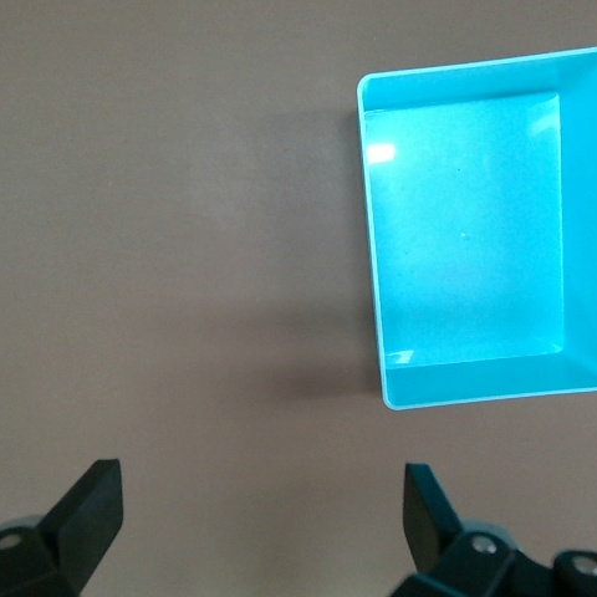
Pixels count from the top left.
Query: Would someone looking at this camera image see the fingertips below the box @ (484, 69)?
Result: yes
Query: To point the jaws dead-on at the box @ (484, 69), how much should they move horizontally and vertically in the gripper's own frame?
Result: right: 18.5 cm, up: 24.0 cm
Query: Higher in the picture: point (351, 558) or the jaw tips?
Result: the jaw tips
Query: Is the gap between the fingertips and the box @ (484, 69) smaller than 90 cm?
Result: yes
